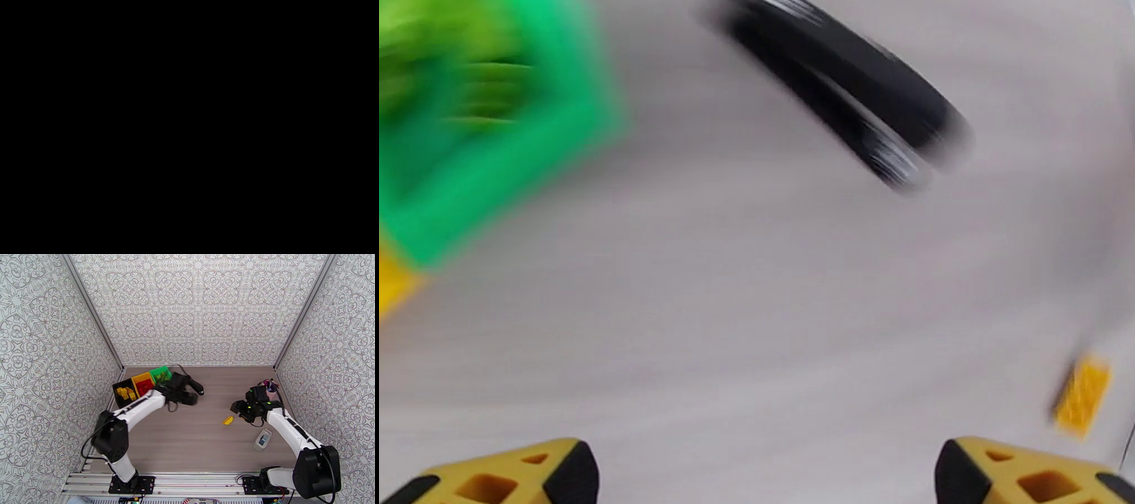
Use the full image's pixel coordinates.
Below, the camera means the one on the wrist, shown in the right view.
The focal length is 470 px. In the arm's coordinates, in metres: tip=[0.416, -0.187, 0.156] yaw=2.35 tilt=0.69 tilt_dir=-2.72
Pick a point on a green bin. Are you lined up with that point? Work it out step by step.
Green bin: pixel (503, 191)
Spot straight below the gripper: (669, 394)
Error right in the image ≈ -0.084 m
Error up in the image ≈ 0.091 m
Image right, in the arm's axes = (cos(yaw), sin(yaw)) = (cos(2.35), sin(2.35)) = (-0.703, 0.711)
Image up, in the arm's axes = (-sin(yaw), cos(yaw)) = (-0.711, -0.703)
Move = error right × image right + error up × image up = -0.084 × (-0.703, 0.711) + 0.091 × (-0.711, -0.703) = (-0.006, -0.124) m
Target = tip + move = (0.416, -0.187) + (-0.006, -0.124) = (0.410, -0.311) m
Length of the move = √((-0.006)² + (-0.124)²) = 0.124 m
Lined up (within 0.02 m)? 0.124 ≥ 0.02, so no
